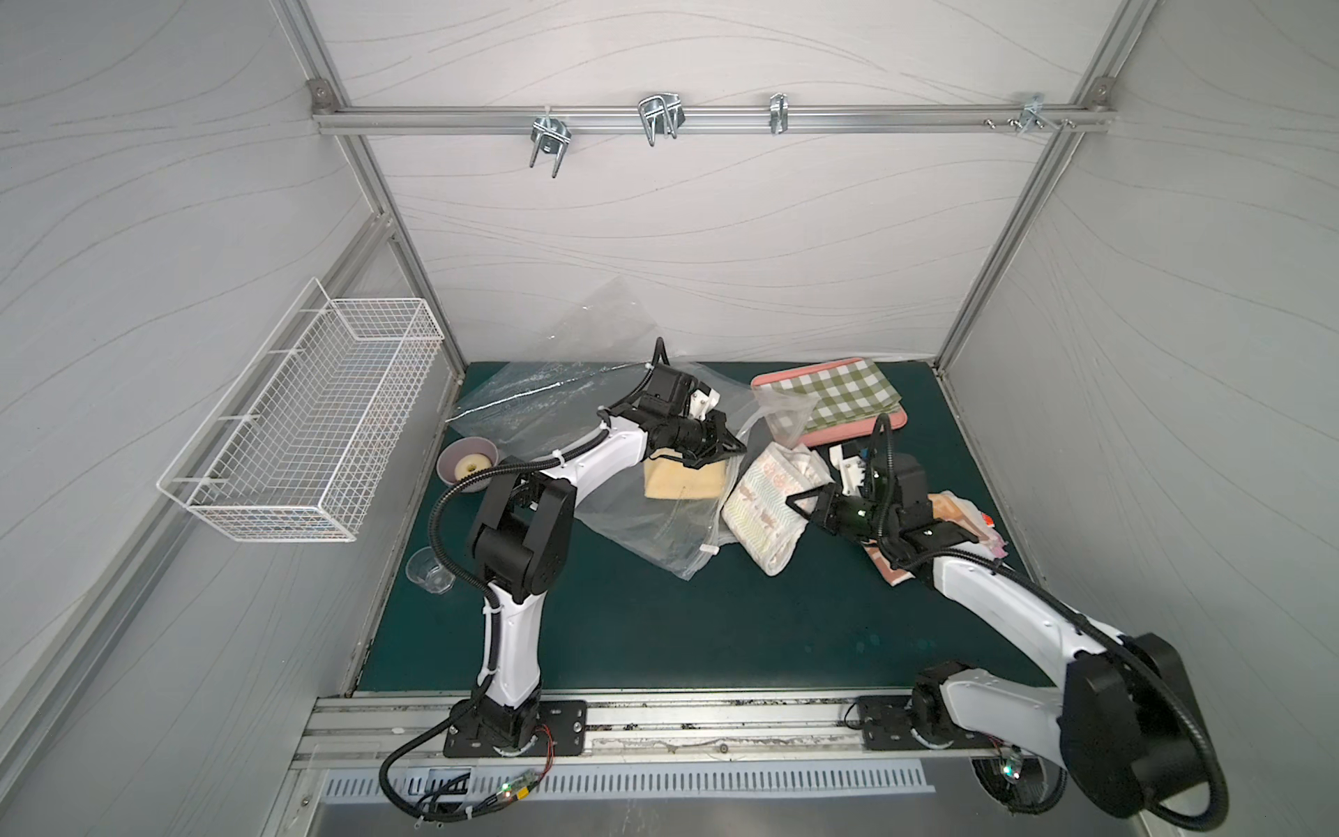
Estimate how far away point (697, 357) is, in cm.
125.7
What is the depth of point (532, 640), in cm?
62.3
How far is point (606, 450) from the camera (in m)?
0.633
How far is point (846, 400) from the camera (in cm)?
116.8
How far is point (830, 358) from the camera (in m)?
1.253
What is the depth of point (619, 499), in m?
0.997
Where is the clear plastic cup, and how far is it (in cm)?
(422, 568), 88.1 cm
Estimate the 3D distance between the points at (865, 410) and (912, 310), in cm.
26.8
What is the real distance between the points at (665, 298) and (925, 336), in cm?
62.6
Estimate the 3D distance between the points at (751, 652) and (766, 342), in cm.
70.0
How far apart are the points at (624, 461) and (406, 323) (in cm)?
37.4
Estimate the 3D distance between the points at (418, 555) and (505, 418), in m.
0.360
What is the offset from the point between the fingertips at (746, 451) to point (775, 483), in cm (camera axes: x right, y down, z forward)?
4.8, 5.2, -2.1
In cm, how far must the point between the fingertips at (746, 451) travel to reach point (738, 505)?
10.0
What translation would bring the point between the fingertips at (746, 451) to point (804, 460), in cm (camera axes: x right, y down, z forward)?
9.3, 1.2, -3.7
